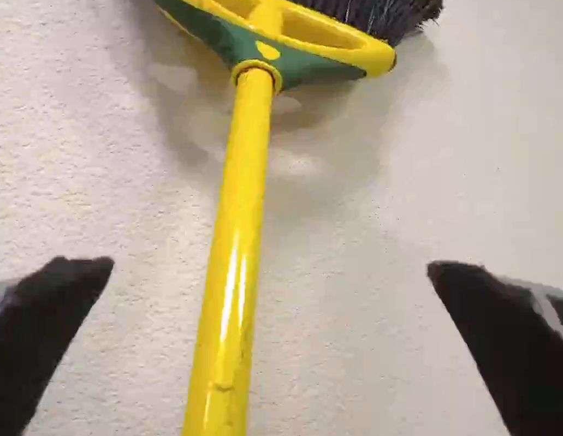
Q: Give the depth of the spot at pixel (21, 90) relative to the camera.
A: 335 millimeters
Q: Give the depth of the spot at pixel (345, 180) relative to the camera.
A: 469 millimeters
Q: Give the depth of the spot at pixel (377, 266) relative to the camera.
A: 458 millimeters
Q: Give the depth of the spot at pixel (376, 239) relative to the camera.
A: 467 millimeters
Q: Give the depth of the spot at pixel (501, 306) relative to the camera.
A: 94 millimeters
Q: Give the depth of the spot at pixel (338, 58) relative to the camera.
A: 393 millimeters
